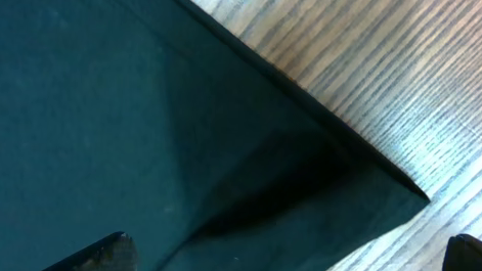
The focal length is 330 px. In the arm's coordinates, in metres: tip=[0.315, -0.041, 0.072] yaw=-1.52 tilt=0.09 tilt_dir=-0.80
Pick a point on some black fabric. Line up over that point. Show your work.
Black fabric: pixel (143, 135)
Going straight down, the gripper lands at: (280, 141)
Error right in the picture ≈ -0.068 m
Error up in the picture ≈ 0.003 m
Picture right, in the arm's axes = (cos(yaw), sin(yaw)) = (cos(-1.52), sin(-1.52)) = (0.051, -0.999)
Picture up, in the arm's axes = (-sin(yaw), cos(yaw)) = (0.999, 0.051)
Move = error right × picture right + error up × picture up = -0.068 × (0.051, -0.999) + 0.003 × (0.999, 0.051) = (0.000, 0.068) m
Target = tip + move = (0.315, -0.041) + (0.000, 0.068) = (0.315, 0.027) m
Distance to move = √(0.000² + 0.068²) = 0.068 m
Lined up already (within 0.02 m)? 0.068 ≥ 0.02, so no
